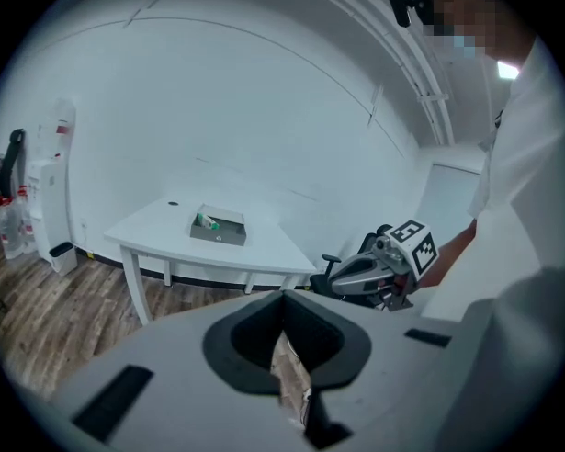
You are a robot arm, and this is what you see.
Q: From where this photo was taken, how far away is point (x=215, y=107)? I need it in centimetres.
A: 67.4
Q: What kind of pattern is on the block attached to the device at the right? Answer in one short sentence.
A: It has black and white square marker patterns.
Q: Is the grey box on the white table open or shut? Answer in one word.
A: Open
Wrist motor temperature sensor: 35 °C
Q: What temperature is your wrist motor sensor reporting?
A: My wrist motor sensor reports 35 °C.
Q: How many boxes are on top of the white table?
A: One box
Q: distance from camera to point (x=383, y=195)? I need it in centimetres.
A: 147.1
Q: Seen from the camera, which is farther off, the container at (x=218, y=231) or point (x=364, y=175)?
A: point (x=364, y=175)
